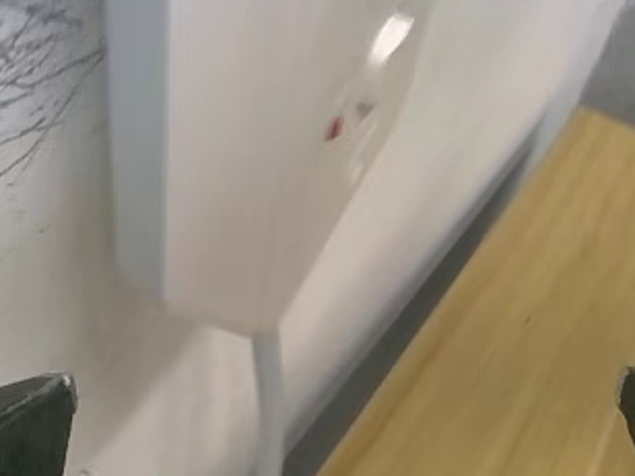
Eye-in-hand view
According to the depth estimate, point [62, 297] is 14.6 cm from the camera.
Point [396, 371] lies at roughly 38.5 cm from the camera.
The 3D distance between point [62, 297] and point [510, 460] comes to 26.2 cm.
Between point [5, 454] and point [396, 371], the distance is 31.9 cm.
